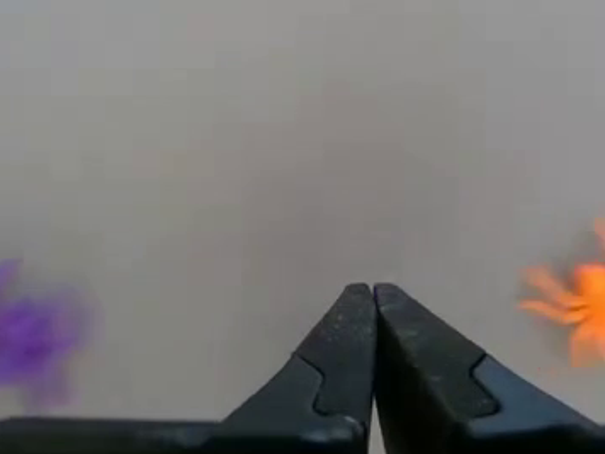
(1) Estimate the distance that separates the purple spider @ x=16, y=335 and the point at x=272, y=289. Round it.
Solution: Around 6 centimetres
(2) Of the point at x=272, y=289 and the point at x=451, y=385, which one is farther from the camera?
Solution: The point at x=272, y=289
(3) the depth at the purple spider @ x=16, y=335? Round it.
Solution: Around 12 centimetres
